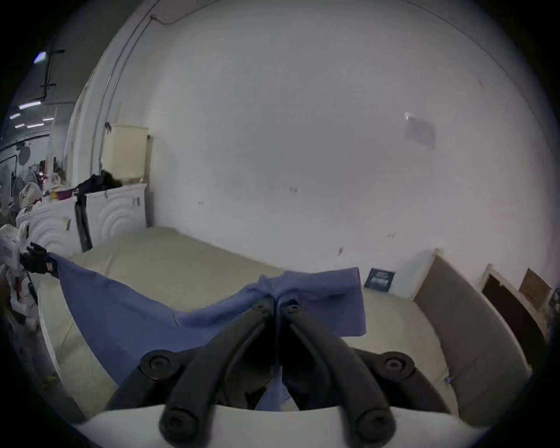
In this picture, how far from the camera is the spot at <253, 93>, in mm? 812 mm
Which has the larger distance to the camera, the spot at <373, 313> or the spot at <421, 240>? The spot at <421, 240>
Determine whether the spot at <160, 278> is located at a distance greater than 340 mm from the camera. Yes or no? Yes
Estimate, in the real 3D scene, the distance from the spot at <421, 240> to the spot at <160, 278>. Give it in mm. 1456 mm
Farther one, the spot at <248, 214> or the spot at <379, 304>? The spot at <248, 214>
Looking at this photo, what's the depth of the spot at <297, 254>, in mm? 994 mm
